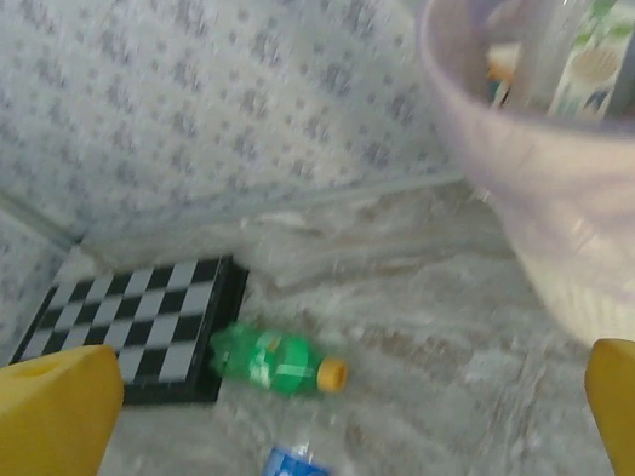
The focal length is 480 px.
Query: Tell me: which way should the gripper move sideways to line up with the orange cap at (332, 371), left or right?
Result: left
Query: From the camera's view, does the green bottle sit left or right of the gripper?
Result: left
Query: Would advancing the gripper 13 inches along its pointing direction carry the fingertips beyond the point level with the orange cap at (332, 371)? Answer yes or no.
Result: yes
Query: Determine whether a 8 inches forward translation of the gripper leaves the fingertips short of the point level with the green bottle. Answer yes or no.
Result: yes
